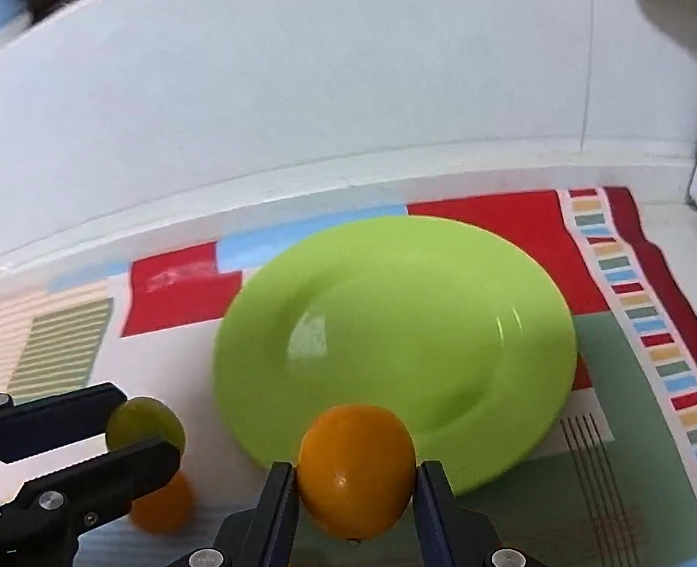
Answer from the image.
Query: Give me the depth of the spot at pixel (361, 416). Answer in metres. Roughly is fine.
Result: 0.11 m
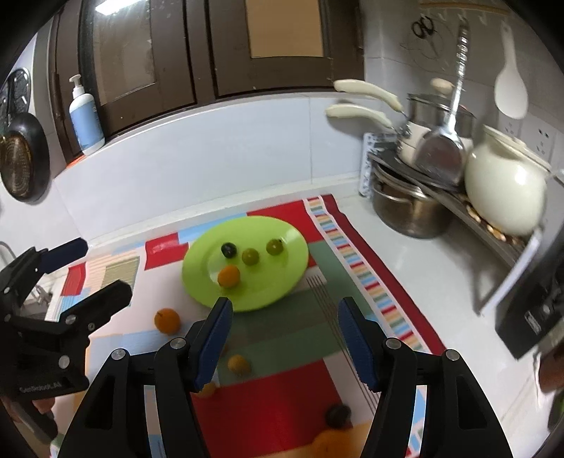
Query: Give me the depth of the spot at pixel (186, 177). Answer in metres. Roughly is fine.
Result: 0.38 m
